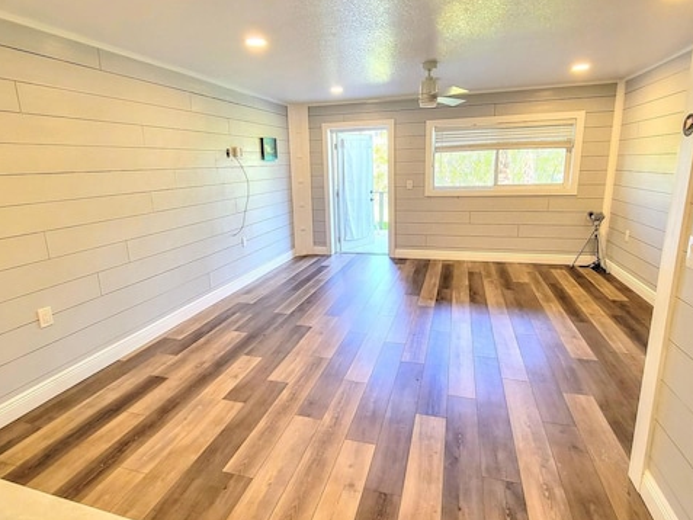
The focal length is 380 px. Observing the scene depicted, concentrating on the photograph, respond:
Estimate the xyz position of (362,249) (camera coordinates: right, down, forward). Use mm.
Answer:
(264, -193, 6336)

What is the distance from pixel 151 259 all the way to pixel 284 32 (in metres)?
2.06

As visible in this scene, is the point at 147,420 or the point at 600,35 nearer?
the point at 147,420

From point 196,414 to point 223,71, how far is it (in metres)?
2.94

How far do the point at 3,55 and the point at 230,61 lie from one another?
152 centimetres

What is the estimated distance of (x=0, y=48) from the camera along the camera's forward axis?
2.04m

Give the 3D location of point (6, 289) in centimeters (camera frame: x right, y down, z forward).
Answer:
(-194, 17, 215)

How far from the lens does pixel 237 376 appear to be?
2.64m

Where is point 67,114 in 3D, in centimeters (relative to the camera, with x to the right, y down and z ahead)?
(-181, -95, 241)

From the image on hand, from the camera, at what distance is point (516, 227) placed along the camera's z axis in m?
5.14

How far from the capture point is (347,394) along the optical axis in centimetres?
243

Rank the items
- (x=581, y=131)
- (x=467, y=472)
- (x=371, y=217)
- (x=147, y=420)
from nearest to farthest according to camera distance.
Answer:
1. (x=467, y=472)
2. (x=147, y=420)
3. (x=581, y=131)
4. (x=371, y=217)

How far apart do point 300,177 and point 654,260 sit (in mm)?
4340

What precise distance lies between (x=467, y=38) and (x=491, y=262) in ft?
10.8

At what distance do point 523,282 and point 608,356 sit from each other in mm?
1722

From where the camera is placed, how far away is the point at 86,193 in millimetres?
2559

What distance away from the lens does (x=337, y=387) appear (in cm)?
251

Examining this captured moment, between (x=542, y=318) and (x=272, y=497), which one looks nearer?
(x=272, y=497)

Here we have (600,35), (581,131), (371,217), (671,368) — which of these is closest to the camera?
(671,368)

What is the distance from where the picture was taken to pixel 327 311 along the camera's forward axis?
3.75 meters

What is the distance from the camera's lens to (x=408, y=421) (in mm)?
2175

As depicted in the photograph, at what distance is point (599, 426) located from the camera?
210 cm

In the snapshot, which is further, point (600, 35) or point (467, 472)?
point (600, 35)
